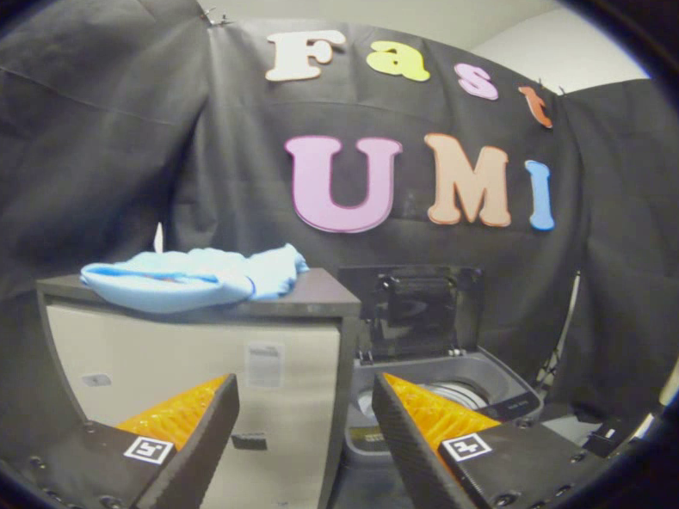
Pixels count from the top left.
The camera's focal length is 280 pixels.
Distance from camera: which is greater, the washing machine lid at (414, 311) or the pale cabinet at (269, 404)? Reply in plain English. My answer is the washing machine lid.
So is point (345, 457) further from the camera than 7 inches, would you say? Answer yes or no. Yes.
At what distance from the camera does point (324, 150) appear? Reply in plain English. Roughly 27.9 inches from the viewpoint.
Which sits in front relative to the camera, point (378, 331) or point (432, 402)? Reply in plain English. Pretty sure it's point (432, 402).
